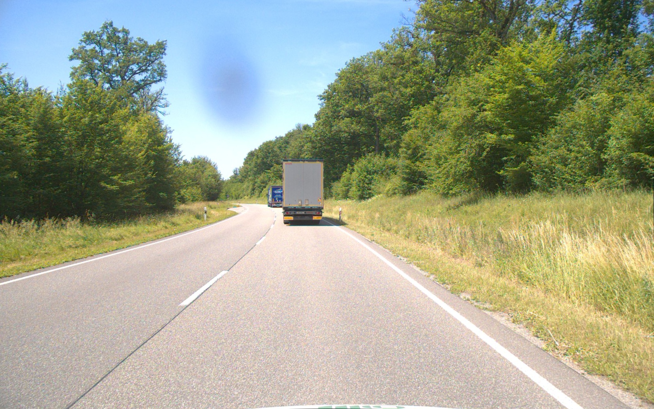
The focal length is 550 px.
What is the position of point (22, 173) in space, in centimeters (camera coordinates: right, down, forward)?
(-1415, -118, 2517)

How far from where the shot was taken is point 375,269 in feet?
41.5

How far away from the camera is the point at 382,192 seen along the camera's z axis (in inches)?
2434

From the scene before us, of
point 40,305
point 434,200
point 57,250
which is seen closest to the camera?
point 40,305

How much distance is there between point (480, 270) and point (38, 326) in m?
9.44

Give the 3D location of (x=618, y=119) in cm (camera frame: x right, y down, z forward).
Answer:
(809, -221, 1557)

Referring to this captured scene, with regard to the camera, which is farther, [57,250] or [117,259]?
[57,250]

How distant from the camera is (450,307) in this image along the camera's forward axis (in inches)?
323

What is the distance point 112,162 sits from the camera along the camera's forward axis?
3577 centimetres

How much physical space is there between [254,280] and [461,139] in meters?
19.1

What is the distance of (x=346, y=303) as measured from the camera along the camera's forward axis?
27.4 feet

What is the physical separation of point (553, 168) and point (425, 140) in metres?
27.7

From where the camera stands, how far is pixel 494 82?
28.8 metres

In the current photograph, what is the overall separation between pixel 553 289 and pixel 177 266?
27.5 ft

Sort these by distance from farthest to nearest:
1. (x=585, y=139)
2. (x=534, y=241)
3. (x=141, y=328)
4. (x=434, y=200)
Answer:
(x=434, y=200) → (x=585, y=139) → (x=534, y=241) → (x=141, y=328)

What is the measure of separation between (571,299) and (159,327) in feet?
21.7

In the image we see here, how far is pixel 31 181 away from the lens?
29.5m

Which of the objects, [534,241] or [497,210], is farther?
[497,210]

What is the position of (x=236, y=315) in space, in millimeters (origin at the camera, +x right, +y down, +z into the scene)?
(-1293, 1477, 7435)

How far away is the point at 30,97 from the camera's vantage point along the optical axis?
32.5m

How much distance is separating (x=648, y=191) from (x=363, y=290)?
9.66 m

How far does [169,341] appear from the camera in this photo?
612 cm

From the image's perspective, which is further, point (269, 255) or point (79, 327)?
point (269, 255)
